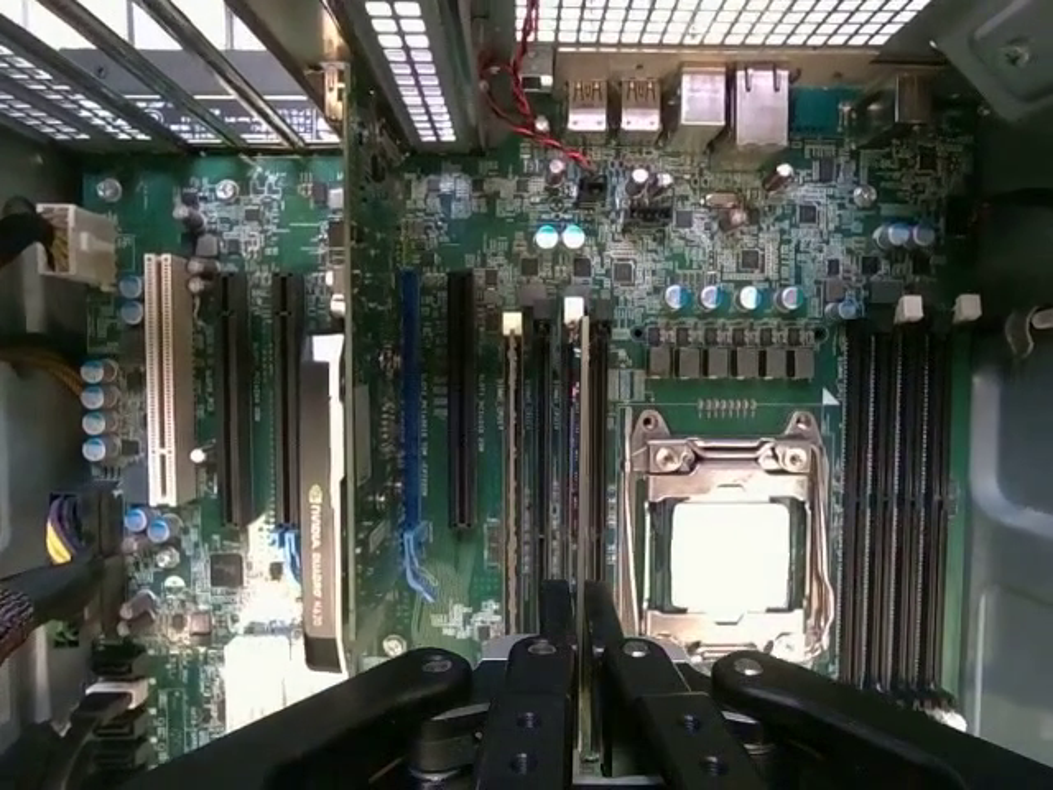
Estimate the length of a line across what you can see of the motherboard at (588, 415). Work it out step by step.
Actual size ≈ 31.6 cm
Opposite edges: (88, 456), (966, 385)
Size in the image = sqrt((966 - 88)^2 + (456 - 385)^2) = 881 px
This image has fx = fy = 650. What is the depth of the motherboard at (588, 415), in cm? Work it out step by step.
Distance = focal length * actual size / size in the image = 650 * 31.6 / 881 = 23.3 cm
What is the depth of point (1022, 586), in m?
0.214
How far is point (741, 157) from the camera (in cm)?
21.6
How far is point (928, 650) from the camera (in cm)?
23.7
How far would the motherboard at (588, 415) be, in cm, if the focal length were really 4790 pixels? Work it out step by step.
Distance = focal length * actual size / size in the image = 4790 * 31.6 / 881 = 171.8 cm
